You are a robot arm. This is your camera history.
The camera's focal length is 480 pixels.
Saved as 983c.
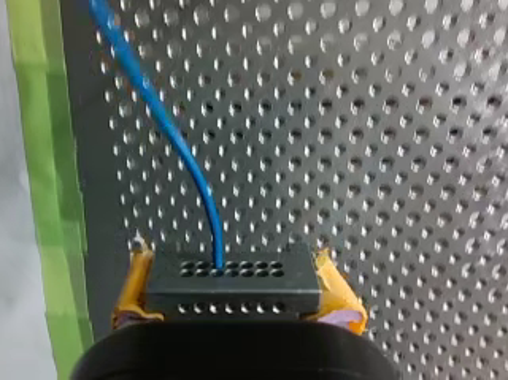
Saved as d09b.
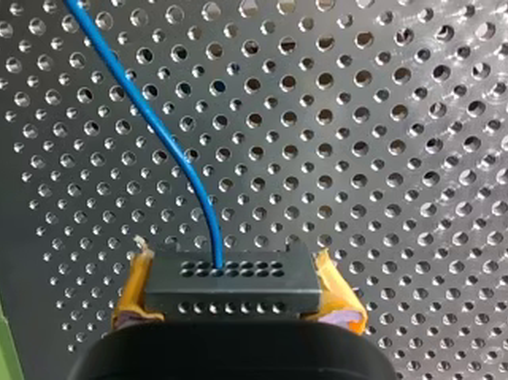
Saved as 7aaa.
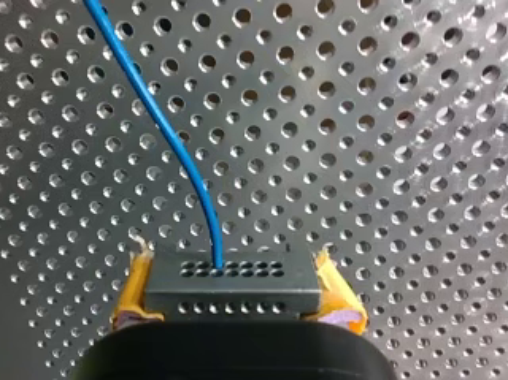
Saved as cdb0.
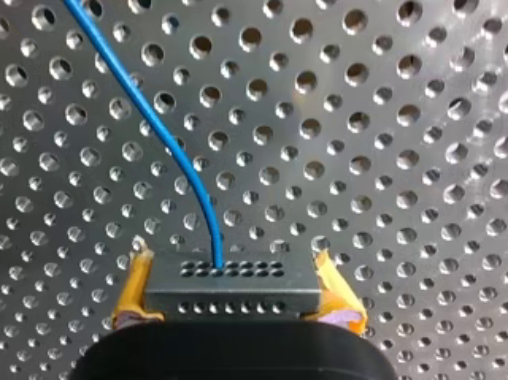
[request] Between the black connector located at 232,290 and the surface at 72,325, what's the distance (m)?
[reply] 0.196 m
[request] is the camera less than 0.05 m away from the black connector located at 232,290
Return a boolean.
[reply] False
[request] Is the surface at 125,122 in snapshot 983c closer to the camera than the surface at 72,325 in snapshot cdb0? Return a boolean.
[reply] False
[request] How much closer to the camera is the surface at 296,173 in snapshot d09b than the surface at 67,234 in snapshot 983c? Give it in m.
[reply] 0.090 m
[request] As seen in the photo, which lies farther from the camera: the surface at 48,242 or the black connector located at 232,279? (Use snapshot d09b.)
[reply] The surface at 48,242
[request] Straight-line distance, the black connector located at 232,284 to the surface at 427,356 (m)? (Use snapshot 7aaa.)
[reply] 0.273 m
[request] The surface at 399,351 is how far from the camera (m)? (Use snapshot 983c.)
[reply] 0.379 m
